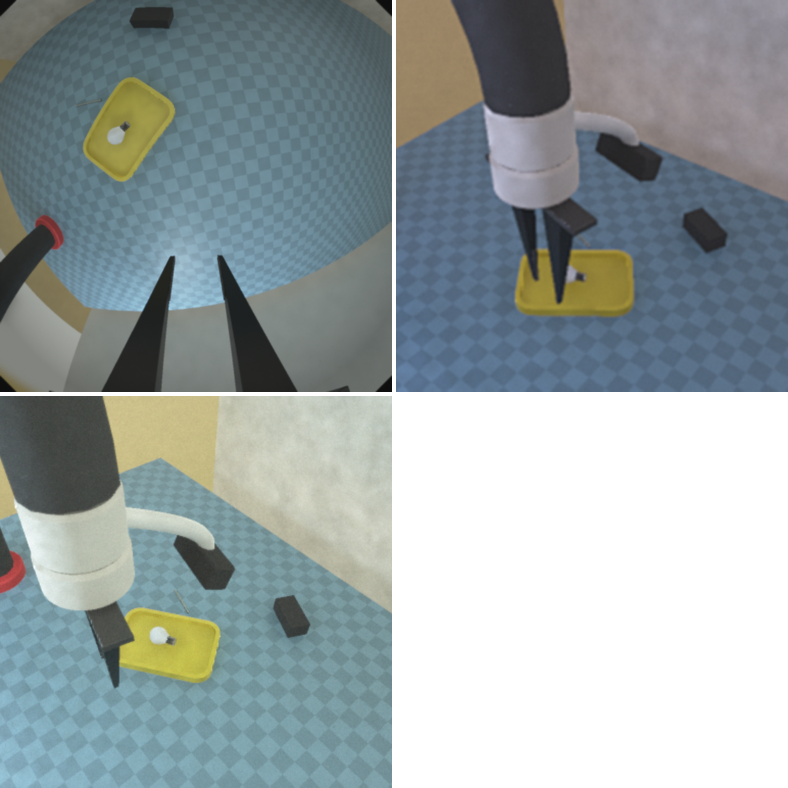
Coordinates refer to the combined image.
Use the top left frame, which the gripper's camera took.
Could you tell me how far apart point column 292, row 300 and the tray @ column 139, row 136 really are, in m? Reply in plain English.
About 0.556 m, straight-line.
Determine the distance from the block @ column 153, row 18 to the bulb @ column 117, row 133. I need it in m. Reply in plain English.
Somewhere around 0.189 m.
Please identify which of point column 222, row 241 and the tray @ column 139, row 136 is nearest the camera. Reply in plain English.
The tray @ column 139, row 136 is the nearer one.
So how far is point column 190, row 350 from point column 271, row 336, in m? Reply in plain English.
The distance is about 0.214 m.
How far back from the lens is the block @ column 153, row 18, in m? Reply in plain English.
0.133 m from the camera.
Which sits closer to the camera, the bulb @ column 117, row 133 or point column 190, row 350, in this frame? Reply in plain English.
The bulb @ column 117, row 133 is nearer the lens.
